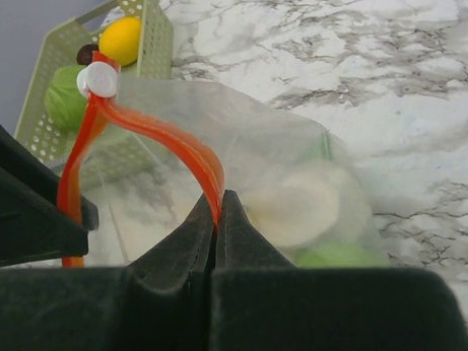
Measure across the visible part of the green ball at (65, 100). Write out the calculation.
Real span ~ 9.4 cm
Edges: (65, 66), (65, 131)
Span in pixels = 131 - 66 = 65 px
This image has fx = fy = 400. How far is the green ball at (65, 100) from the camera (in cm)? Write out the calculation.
Depth = focal length * real span / span in pixels = 400 * 9.4 / 65 = 57.8 cm
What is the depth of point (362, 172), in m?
0.39
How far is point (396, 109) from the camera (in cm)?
40.6
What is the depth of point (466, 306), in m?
0.30
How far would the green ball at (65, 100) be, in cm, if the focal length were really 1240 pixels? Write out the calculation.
Depth = focal length * real span / span in pixels = 1240 * 9.4 / 65 = 179.3 cm
